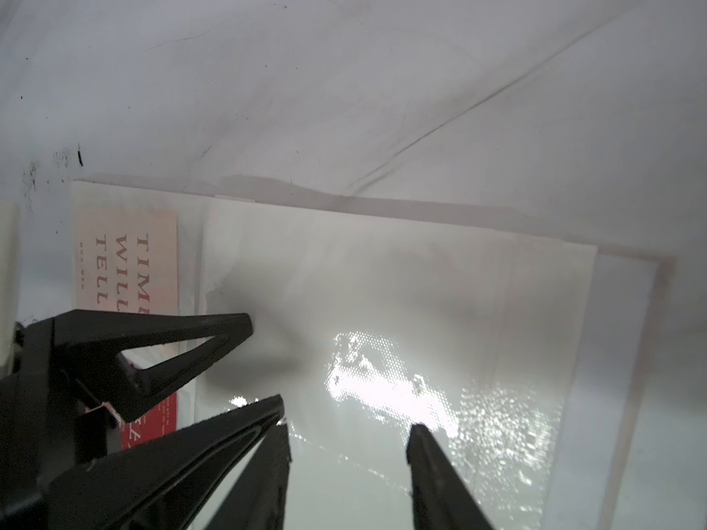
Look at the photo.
<question>What distance is the spot at pixel (617,274) from the camera at?
[1] 12.2 cm [2] 21.8 cm</question>
<answer>1</answer>
<question>What distance is the spot at pixel (188,260) from the camera at?
[1] 20.9 cm [2] 48.8 cm [3] 31.9 cm</question>
<answer>1</answer>
<question>What distance is the spot at pixel (100,485) from the camera at?
[1] 38.7 cm [2] 9.4 cm [3] 19.1 cm</question>
<answer>2</answer>
<question>What distance is the spot at pixel (592,378) from the camera at?
[1] 12.8 cm [2] 6.5 cm [3] 50.1 cm [4] 25.3 cm</question>
<answer>1</answer>
<question>What distance is the spot at pixel (517,154) from the camera at?
[1] 26.4 cm [2] 6.8 cm [3] 3.5 cm [4] 13.4 cm</question>
<answer>4</answer>
<question>What distance is the spot at pixel (678,105) from the camera at?
[1] 39.8 cm [2] 11.3 cm [3] 21.2 cm [4] 6.0 cm</question>
<answer>2</answer>
<question>How far into the scene is the spot at pixel (522,209), counting from the camera?
[1] 13.5 cm [2] 25.5 cm</question>
<answer>1</answer>
